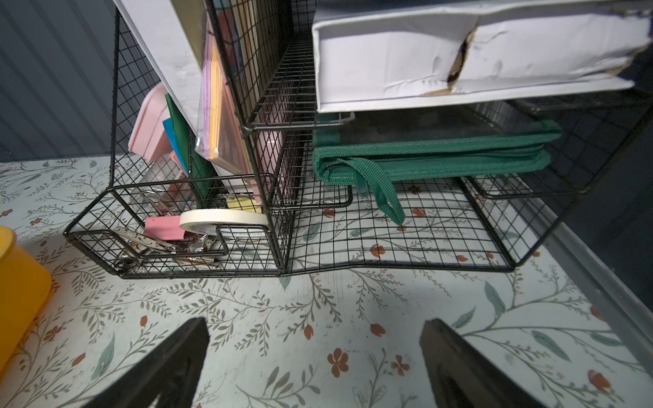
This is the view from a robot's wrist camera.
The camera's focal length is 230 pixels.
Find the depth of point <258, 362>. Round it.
Around 0.18 m
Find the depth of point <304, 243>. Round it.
Around 0.25 m
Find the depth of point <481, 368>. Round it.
Around 0.07 m
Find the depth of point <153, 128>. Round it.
Around 0.23 m
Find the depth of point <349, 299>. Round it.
Around 0.21 m
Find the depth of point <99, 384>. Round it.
Around 0.18 m
